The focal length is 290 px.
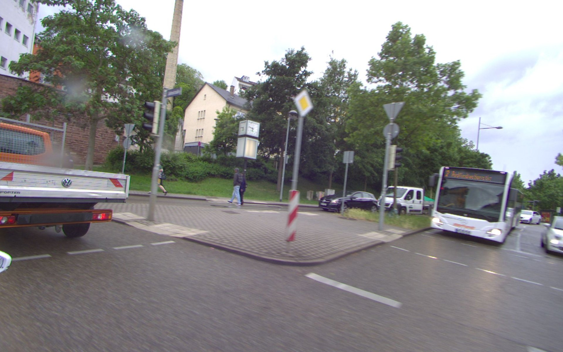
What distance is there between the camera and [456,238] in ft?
40.6

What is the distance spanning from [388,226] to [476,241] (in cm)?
377

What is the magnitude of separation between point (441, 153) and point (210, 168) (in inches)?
940

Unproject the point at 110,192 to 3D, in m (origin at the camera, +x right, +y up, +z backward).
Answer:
(-2.68, -0.13, -4.49)

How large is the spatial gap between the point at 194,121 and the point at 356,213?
125ft

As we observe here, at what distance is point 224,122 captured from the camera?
2797 cm

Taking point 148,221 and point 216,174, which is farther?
point 216,174

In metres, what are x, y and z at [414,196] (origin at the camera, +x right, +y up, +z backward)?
(9.45, -0.86, -20.81)

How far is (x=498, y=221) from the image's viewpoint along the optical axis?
36.1ft

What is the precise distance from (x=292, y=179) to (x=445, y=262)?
24.8 metres

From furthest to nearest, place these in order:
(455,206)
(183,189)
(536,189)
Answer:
(536,189), (183,189), (455,206)

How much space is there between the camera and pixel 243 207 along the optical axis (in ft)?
50.6

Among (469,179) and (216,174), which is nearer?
(469,179)

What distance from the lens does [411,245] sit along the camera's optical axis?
9.19m

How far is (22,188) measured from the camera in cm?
350

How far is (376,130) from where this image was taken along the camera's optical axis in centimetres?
1421

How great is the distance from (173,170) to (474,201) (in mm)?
20772

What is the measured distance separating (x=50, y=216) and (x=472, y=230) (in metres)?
13.2

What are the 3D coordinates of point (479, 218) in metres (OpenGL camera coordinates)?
(7.69, -1.29, -11.31)

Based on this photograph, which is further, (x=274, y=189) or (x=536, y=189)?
(x=536, y=189)

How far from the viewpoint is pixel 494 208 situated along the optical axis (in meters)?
11.9

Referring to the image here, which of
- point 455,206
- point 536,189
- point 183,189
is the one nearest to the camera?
point 455,206

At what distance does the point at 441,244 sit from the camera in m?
10.1
